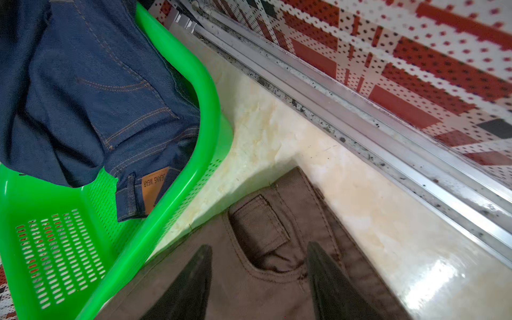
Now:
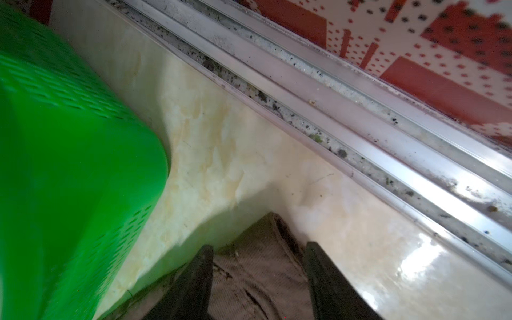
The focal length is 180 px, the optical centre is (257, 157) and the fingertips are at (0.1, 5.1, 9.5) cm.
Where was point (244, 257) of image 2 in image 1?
[281, 187]
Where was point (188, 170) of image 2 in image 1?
[244, 143]
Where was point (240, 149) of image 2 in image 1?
[281, 130]
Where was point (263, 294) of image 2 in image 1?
[288, 218]
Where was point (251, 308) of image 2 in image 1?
[280, 228]
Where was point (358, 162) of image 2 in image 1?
[352, 145]
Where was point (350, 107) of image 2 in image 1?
[350, 114]
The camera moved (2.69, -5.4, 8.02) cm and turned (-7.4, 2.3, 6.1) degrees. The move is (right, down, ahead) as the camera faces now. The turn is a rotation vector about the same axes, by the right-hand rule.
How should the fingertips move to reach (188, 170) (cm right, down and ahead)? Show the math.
In image 1: (244, 143)
Lens distortion: small
Corrected for the turn = (244, 143) rotated by (7.4, -2.3, -6.1) degrees = (234, 121)
Shift in y = 121 − 170 = -49 px
Pixels from centre = 121 − 157 = -36 px
Depth = (focal length × move down − pixels from centre × move ahead) / shift = (180 × (-5.4) − (-36) × 8.02) / (-49) = (-972 − (-288.72)) / (-49) = -683.28 / (-49) = 13.9 cm
Right of the camera = (x − centre x) × depth / focal length = (188 − 257) × 13.9 / 180 = -5.3 cm
Down from the camera = (y − centre y) × depth / focal length = (170 − 157) × 13.9 / 180 = 1.0 cm
Offset = (right, down, depth) − fingertips = (-5.3, 1.0, 13.9) − (0.1, 5.1, 9.5) = (-5.4, -4.1, 4.4) cm
Would the fingertips close on that exact spot? no
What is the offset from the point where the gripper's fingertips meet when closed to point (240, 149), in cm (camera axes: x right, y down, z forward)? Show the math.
In image 1: (281, 130)
Lens distortion: small
Corrected for the turn = (281, 130) rotated by (7.4, -2.3, -6.1) degrees = (270, 104)
Shift in y = 104 − 149 = -45 px
Pixels from centre = 104 − 157 = -53 px
Depth = (focal length × move down − pixels from centre × move ahead) / shift = (180 × (-5.4) − (-53) × 8.02) / (-45) = (-972 − (-425.06)) / (-45) = -546.94 / (-45) = 12.2 cm
Right of the camera = (x − centre x) × depth / focal length = (240 − 257) × 12.2 / 180 = -1.2 cm
Down from the camera = (y − centre y) × depth / focal length = (149 − 157) × 12.2 / 180 = -0.5 cm
Offset = (right, down, depth) − fingertips = (-1.2, -0.5, 12.2) − (0.1, 5.1, 9.5) = (-1.3, -5.6, 2.7) cm
Would the fingertips close on that exact spot? no
